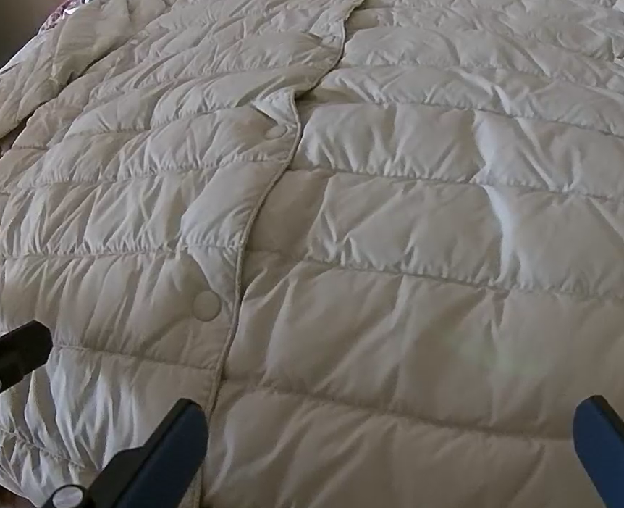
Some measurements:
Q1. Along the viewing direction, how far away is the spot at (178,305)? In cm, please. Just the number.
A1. 16.4

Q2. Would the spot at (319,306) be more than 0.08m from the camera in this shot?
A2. yes

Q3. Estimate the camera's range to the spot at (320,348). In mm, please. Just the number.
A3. 145

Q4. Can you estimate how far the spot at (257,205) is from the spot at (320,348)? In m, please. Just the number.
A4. 0.068

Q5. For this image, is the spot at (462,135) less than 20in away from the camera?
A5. yes

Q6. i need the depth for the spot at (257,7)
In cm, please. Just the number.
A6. 32.7

